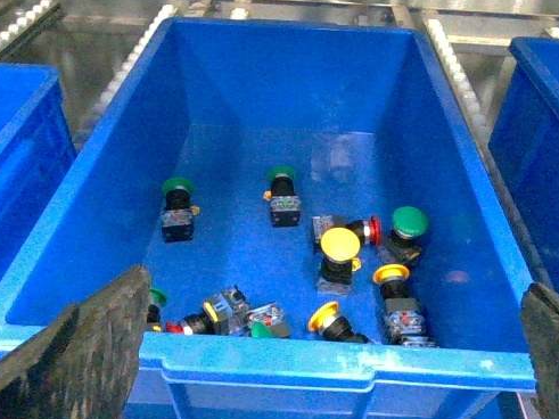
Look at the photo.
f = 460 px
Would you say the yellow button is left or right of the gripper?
right
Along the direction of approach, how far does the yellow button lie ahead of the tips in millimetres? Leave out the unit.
294
